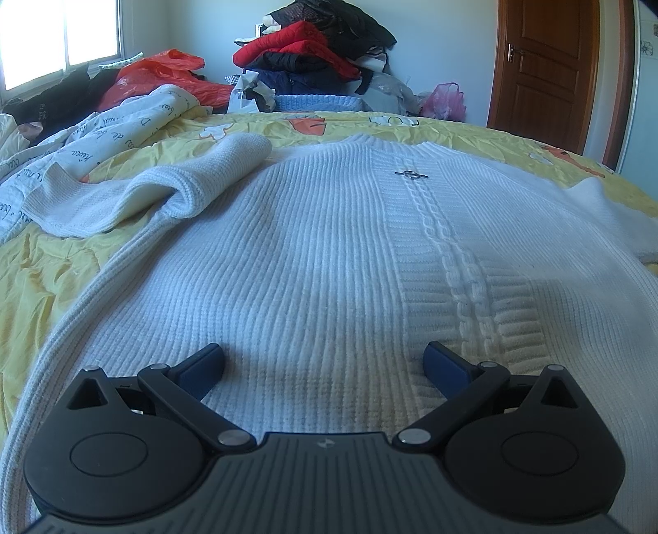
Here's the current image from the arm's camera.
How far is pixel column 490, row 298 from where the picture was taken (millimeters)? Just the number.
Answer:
169
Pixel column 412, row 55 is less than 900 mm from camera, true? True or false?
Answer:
False
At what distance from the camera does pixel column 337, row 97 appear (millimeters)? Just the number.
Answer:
748
